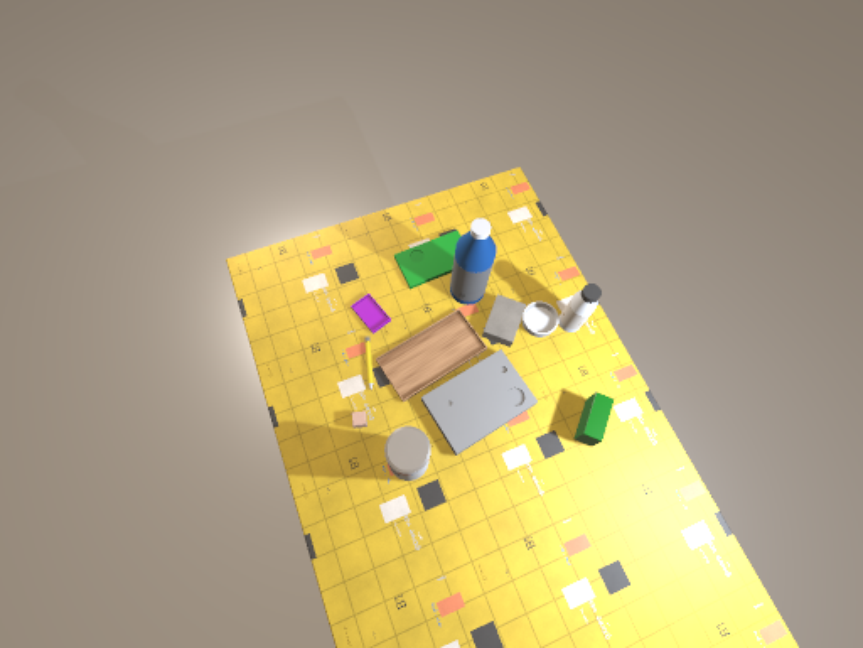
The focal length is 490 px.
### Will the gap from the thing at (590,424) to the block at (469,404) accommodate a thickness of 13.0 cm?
no

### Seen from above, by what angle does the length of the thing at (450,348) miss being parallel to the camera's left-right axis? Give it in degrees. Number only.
33

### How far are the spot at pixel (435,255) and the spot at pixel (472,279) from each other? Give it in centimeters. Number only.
14.6

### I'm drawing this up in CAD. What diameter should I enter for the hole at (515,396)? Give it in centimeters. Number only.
3.2

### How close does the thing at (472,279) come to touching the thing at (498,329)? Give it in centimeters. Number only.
2.4

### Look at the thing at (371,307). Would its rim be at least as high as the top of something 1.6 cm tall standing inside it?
no

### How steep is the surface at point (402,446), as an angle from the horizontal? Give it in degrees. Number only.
0

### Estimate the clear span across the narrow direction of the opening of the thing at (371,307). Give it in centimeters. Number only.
3.8

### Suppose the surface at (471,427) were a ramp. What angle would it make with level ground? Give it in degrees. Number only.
0

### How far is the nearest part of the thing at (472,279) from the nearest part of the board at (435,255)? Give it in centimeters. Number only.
1.1

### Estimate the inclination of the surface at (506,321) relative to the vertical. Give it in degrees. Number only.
90

